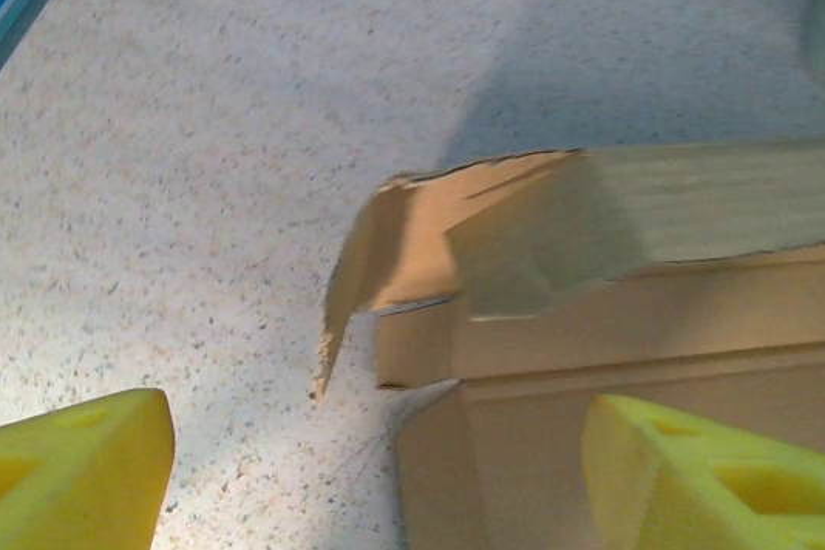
end effector approach distance the cardboard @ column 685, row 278 (meters) = 0.22
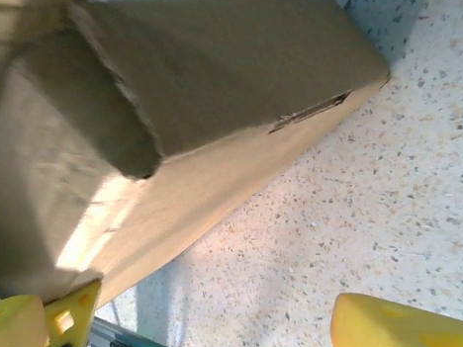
end effector approach distance the cardboard @ column 222, row 86 (meters) = 0.05
